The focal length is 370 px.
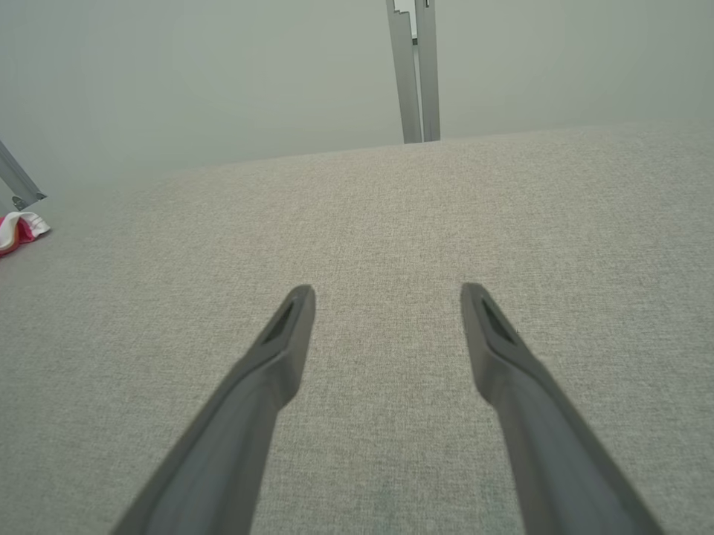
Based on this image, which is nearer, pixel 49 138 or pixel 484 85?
pixel 484 85

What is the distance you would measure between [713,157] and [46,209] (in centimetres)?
78.1

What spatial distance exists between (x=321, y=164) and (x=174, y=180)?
0.667 feet

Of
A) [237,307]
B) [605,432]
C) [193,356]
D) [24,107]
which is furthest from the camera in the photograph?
[24,107]

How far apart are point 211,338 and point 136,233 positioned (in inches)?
7.83

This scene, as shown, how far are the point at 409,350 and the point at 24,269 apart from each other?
1.350 ft

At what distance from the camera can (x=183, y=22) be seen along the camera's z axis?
26.08 inches

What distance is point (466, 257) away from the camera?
0.261m

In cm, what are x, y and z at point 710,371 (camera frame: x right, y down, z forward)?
(18.2, 5.4, 17.5)

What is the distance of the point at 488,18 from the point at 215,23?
0.477 m

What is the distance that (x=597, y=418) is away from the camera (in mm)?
171

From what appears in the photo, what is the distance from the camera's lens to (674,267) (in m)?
0.223

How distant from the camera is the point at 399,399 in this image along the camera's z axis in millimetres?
197

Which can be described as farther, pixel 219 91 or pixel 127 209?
pixel 219 91

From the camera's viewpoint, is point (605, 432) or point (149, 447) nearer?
point (605, 432)

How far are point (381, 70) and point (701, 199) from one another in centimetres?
55.3

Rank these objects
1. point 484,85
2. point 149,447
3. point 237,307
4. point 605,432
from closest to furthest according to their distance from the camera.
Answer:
point 605,432
point 149,447
point 237,307
point 484,85

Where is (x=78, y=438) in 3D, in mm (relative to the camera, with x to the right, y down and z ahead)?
(-170, 104, 225)

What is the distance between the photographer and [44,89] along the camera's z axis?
0.780 metres

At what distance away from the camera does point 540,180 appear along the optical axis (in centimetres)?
31.8

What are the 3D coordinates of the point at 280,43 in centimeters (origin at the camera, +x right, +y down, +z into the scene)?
(-13.8, -40.5, 66.0)

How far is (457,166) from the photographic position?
1.211 ft

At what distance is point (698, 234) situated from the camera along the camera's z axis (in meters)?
0.238
